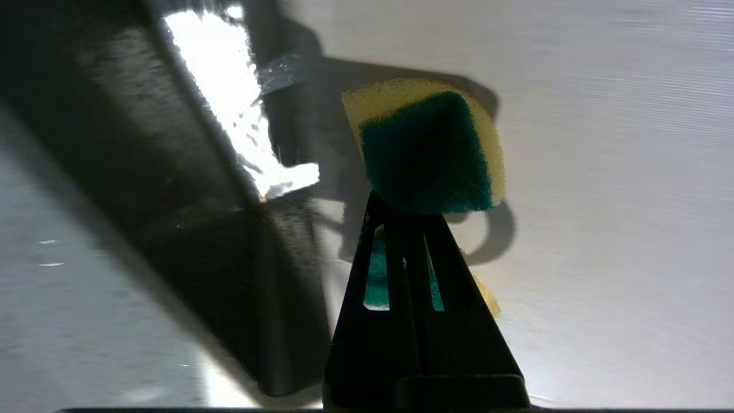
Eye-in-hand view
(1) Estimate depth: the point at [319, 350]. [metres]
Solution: That's 0.264 m.
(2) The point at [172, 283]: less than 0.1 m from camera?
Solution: no
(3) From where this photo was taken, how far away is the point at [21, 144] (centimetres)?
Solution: It's 11.4 cm away.
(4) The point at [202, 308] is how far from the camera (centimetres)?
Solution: 19.5 cm.
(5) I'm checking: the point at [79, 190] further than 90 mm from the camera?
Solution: yes
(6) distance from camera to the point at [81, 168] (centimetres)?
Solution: 13.8 cm or so.
